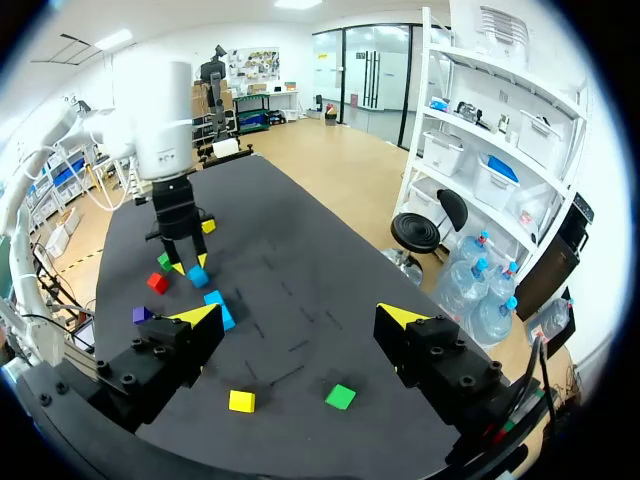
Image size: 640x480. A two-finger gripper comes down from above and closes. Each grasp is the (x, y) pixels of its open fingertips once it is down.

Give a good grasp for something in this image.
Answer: [[185, 280], [216, 253]]

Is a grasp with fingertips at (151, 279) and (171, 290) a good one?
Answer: Yes

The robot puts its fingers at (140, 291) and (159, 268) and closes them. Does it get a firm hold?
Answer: No

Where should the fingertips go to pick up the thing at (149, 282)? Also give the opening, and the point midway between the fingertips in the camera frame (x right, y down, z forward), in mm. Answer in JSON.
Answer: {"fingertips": [[149, 298], [168, 273]], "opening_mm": 74, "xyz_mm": [-315, 113, 362]}

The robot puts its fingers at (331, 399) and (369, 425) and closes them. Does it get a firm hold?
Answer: No

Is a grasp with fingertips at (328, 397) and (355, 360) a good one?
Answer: No

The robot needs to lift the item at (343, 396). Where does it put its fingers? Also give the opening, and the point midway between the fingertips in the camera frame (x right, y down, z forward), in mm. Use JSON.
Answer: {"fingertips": [[323, 389], [355, 405]], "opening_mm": 54, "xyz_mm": [48, 238, 235]}

